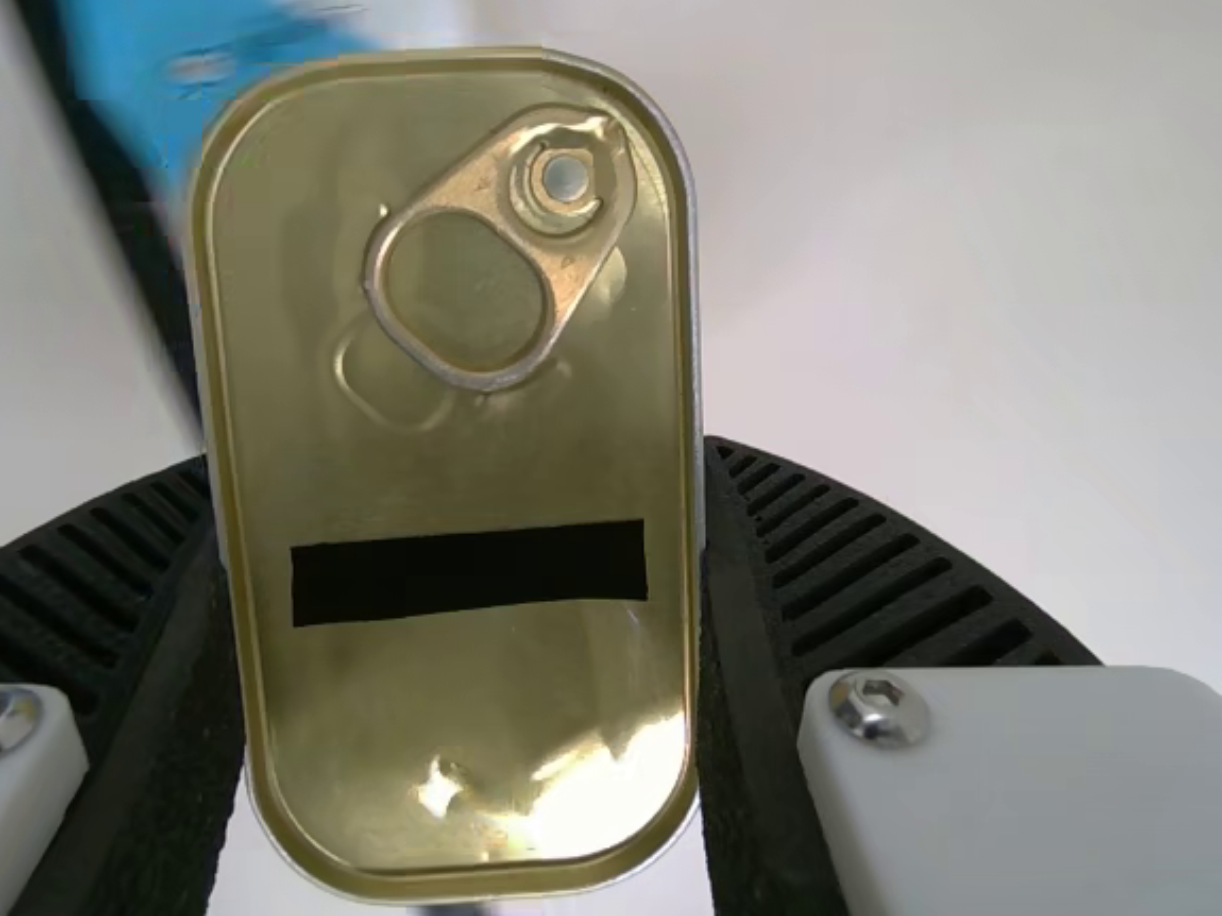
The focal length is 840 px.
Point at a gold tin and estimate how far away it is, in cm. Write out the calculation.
Pixel: (445, 236)
Edge pixels: (214, 484), (700, 466)
Size in pixels = √((700 − 214)² + (484 − 466)²) = 486 px
Physical size ≈ 5.4 cm
Distance = focal length × physical size ÷ size in pixels = 840 × 5.4 ÷ 486 = 9.3 cm
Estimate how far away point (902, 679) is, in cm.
6.4
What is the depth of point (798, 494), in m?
0.100
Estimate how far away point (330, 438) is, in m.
0.091
